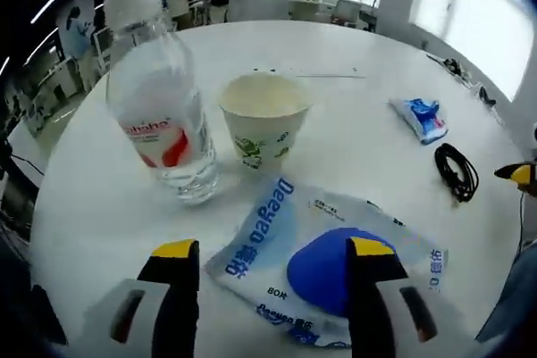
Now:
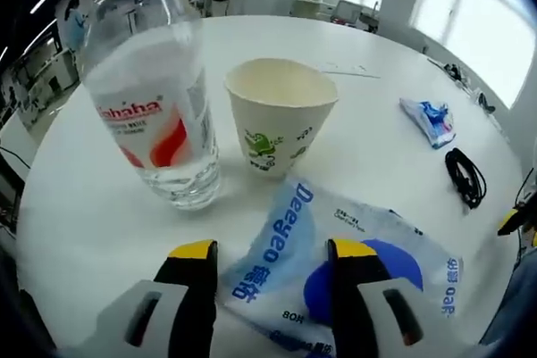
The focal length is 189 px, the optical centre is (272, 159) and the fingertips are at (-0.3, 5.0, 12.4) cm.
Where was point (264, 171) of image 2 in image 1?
[254, 169]
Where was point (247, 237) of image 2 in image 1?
[238, 221]
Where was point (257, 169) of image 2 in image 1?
[249, 167]
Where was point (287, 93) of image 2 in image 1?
[268, 105]
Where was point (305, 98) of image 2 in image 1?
[283, 108]
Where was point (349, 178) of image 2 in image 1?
[334, 173]
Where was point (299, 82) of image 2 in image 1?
[279, 95]
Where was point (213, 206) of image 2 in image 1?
[212, 198]
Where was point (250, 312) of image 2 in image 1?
[240, 287]
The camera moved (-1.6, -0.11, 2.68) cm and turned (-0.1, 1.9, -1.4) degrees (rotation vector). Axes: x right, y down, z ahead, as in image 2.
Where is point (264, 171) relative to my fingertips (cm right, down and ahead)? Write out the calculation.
Same point in image 1: (254, 169)
Lens distortion: too large to triangulate
Depth ≈ 15.0 cm
Right of the camera = (x − centre x) × depth / focal length = (264 − 272) × 15.0 / 189 = -0.6 cm
Down from the camera = (y − centre y) × depth / focal length = (171 − 159) × 15.0 / 189 = 1.0 cm
Offset = (right, down, depth) − fingertips = (-0.6, 1.0, 15.0) − (-0.3, 5.0, 12.4) = (-0.3, -4.0, 2.6) cm
Would the fingertips close on that exact spot? no
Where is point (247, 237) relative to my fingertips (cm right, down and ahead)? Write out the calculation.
Same point in image 1: (238, 221)
Lens distortion: too large to triangulate
Depth ≈ 13.0 cm
Right of the camera ≈ -1.8 cm
Down from the camera ≈ 5.7 cm
Offset = (right, down, depth) − fingertips = (-1.8, 5.7, 13.0) − (-0.3, 5.0, 12.4) = (-1.5, 0.7, 0.6) cm
Would the fingertips close on that exact spot? maybe
